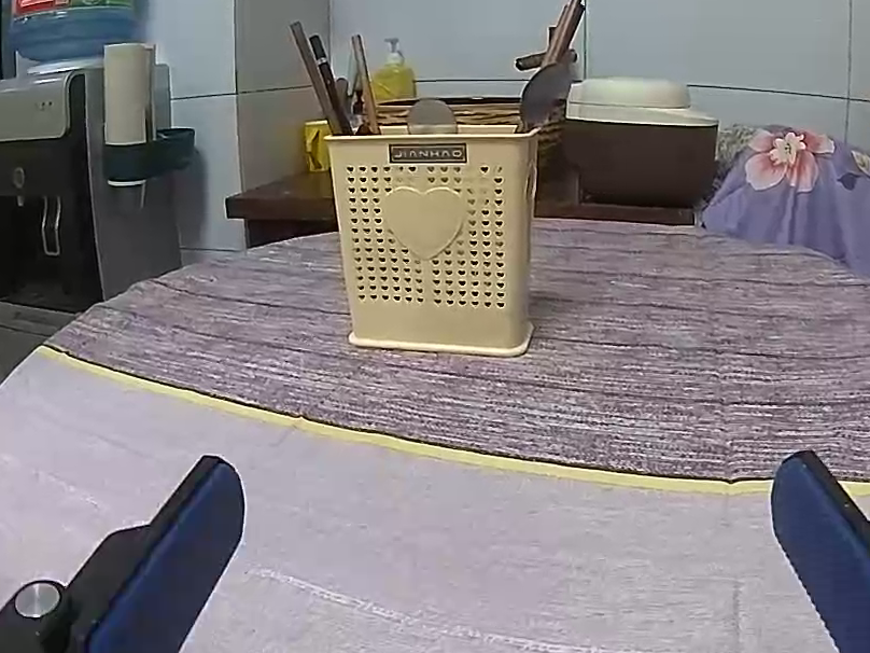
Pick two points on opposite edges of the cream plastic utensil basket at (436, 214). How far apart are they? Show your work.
Real size ≈ 13.4 cm
Edges: (340, 240), (530, 240)
Size in the image = 530 - 340 = 190 px
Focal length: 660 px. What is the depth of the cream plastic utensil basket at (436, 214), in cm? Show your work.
Distance from the camera = focal length · real size / size in the image = 660 · 13.4 / 190 = 46.5 cm
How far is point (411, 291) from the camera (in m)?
0.466
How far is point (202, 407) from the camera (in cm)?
38.6
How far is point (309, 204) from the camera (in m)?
1.079
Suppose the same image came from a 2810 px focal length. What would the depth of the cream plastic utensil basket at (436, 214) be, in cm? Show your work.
Distance from the camera = focal length · real size / size in the image = 2810 · 13.4 / 190 = 198.2 cm
